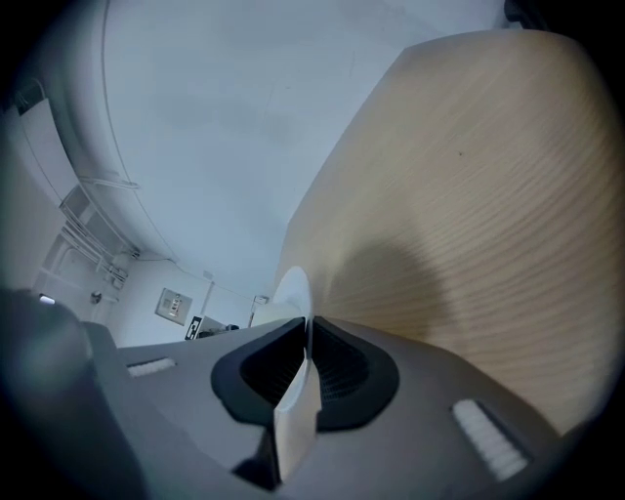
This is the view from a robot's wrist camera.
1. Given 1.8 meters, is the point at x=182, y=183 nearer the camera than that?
yes
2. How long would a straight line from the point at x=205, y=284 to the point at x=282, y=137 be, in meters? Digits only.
2.98
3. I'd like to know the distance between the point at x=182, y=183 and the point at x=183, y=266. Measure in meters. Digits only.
2.29
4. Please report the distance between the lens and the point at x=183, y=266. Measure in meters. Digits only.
2.23
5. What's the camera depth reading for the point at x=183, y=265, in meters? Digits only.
2.18
